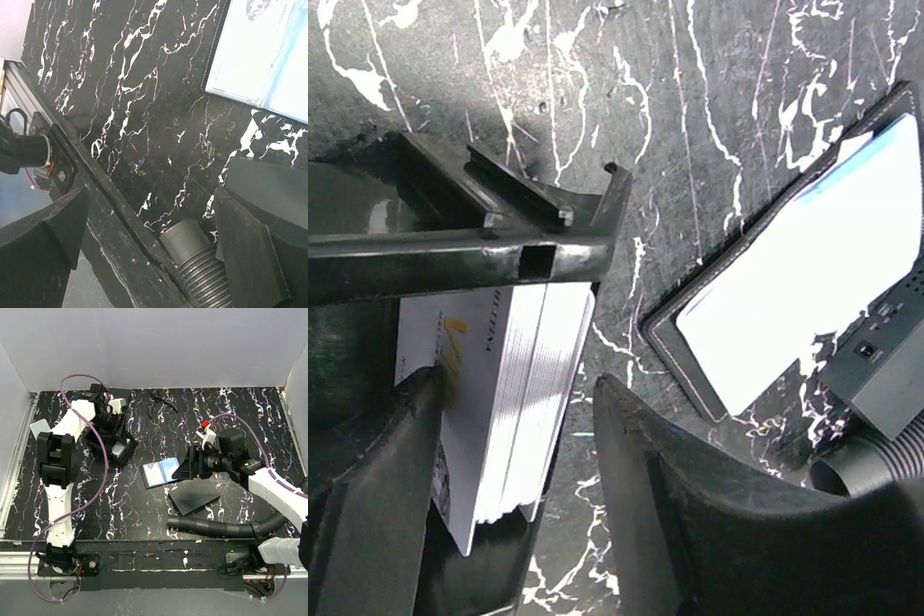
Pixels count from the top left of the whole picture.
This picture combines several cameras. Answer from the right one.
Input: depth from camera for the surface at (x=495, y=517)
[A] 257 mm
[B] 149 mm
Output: B
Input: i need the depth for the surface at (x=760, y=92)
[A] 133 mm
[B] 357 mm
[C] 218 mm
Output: C
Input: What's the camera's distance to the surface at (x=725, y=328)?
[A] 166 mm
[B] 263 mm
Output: B
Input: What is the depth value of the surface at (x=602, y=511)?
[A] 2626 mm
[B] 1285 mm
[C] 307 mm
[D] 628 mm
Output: C
